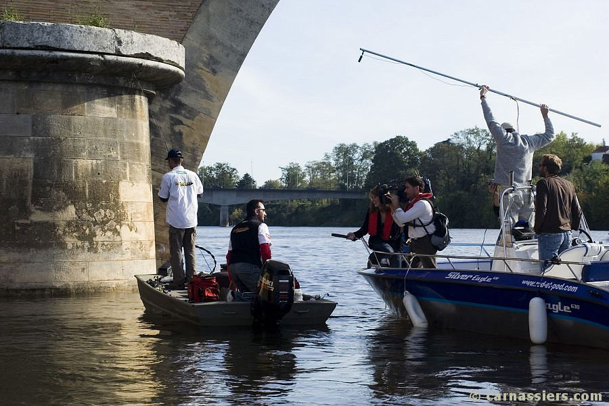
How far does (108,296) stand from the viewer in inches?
523

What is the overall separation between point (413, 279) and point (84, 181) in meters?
5.34

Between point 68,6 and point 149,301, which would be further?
point 68,6

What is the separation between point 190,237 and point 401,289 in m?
2.73

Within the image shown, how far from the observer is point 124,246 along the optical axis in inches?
534

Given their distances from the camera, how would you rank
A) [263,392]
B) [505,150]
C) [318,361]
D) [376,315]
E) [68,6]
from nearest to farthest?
[263,392]
[318,361]
[505,150]
[376,315]
[68,6]

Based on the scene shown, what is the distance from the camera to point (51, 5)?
14.7 meters

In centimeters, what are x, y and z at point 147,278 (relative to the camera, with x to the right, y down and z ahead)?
(-214, 103, 1245)

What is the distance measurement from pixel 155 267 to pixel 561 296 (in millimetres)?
7373

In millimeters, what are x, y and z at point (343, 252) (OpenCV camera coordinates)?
(1558, 1991, 36438)

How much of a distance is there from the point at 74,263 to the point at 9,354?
4849mm

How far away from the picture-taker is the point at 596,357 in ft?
27.0

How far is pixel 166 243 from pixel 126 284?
163 centimetres

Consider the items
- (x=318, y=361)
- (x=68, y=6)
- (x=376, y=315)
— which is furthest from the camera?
(x=68, y=6)

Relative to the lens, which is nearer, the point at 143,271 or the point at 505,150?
the point at 505,150

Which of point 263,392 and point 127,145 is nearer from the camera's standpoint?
point 263,392

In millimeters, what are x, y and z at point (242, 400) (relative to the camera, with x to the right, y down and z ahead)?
(-440, 1407, 6473)

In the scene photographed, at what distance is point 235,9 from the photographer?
1561cm

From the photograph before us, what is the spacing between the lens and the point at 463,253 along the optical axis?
19.0 m

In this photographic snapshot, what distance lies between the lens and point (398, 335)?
10.1m

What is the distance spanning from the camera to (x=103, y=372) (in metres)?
7.56

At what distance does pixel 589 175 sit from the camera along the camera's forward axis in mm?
66875

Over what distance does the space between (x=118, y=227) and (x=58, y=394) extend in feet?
22.9
